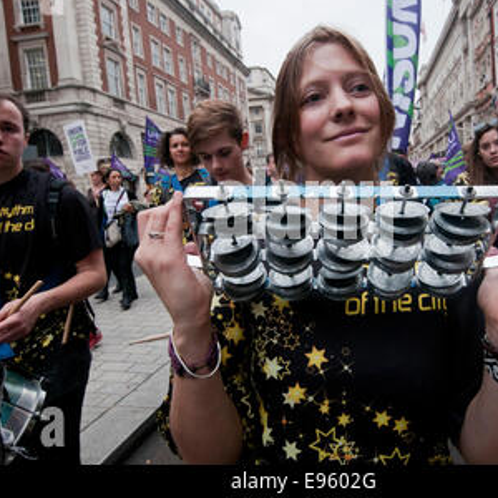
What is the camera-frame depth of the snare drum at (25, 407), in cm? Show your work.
Edges: (16, 372), (9, 445)
Physical size parallel to the image plane ≈ 30.0 cm
Size in pixels = sqrt((16 - 9)^2 + (445 - 372)^2) = 73 px
Focal length ≈ 400 px
Depth = focal length * physical size / size in pixels = 400 * 30.0 / 73 = 164.4 cm
